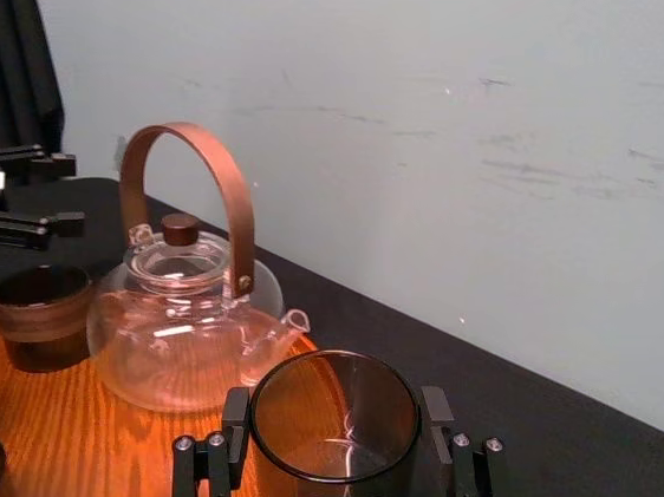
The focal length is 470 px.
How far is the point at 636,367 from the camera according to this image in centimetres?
34.3

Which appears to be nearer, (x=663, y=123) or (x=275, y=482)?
(x=275, y=482)

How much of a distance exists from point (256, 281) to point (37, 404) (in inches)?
6.97

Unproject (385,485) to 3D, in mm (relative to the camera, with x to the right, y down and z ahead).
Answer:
(18, 81, 157)

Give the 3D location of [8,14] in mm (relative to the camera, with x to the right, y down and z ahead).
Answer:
(-605, -439, 862)

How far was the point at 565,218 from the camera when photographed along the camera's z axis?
0.351m

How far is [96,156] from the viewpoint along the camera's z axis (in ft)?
2.932

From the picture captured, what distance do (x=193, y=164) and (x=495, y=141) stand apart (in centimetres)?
44.5

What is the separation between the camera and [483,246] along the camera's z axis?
1.313 ft

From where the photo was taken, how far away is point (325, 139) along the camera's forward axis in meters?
0.490

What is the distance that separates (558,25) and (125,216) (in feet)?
1.109

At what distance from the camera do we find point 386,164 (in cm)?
44.6

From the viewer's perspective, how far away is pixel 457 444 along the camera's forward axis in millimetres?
151

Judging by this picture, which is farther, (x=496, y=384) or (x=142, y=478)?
(x=496, y=384)

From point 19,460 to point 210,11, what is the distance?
510 millimetres

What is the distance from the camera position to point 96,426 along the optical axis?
0.299m

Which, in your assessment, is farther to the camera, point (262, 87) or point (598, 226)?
point (262, 87)

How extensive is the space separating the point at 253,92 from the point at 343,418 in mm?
440

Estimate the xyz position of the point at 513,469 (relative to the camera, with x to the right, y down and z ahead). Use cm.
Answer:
(11.5, 14.1, 29.2)

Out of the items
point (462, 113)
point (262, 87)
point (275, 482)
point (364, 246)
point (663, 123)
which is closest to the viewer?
point (275, 482)

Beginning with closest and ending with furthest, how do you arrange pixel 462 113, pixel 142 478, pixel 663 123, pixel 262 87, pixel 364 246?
pixel 142 478, pixel 663 123, pixel 462 113, pixel 364 246, pixel 262 87

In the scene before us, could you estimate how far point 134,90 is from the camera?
2.407ft

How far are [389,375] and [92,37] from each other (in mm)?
837
